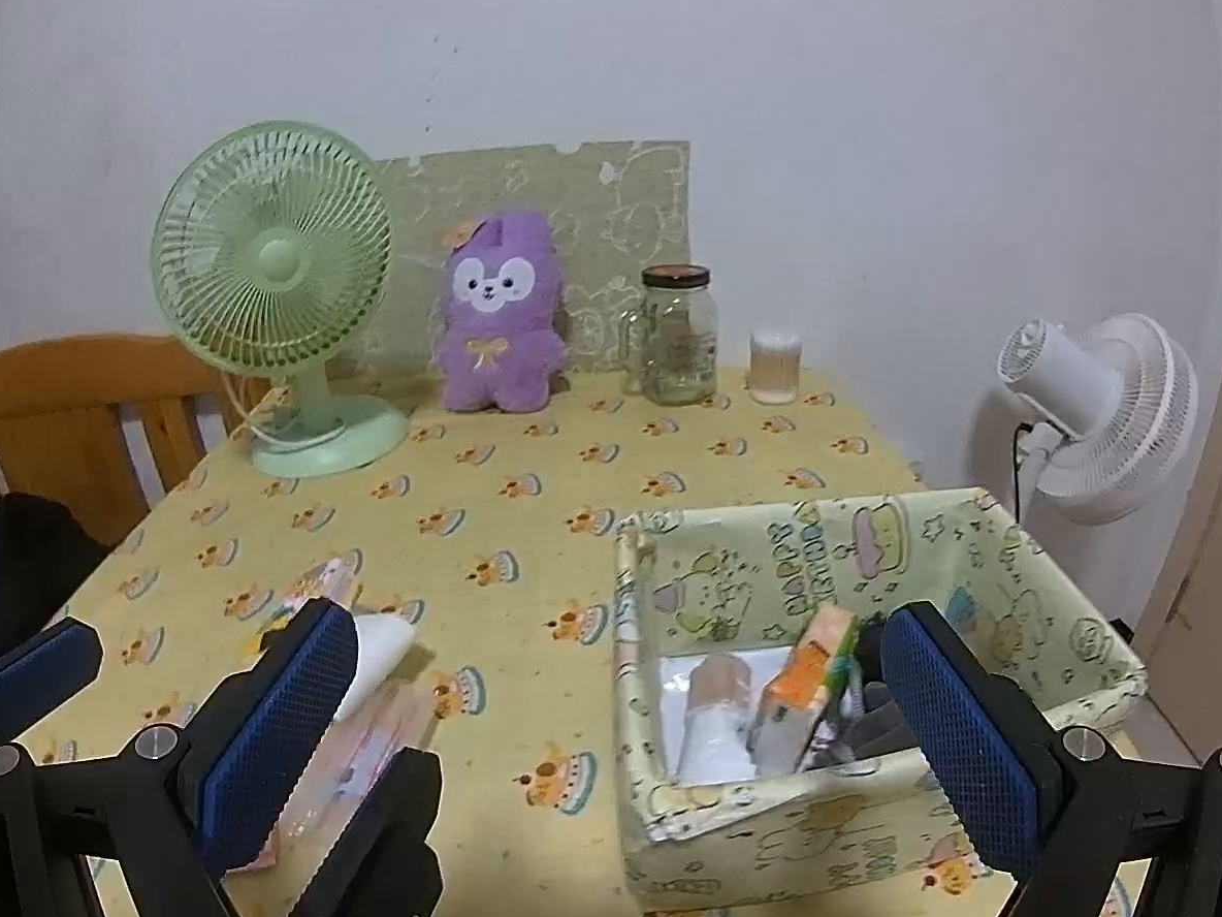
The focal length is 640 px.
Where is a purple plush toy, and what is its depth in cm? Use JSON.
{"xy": [499, 350], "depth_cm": 64.6}
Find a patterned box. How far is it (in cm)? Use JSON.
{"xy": [734, 578], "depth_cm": 29.8}
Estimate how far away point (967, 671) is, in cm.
8.2
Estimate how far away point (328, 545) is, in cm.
44.5
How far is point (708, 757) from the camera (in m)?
0.234
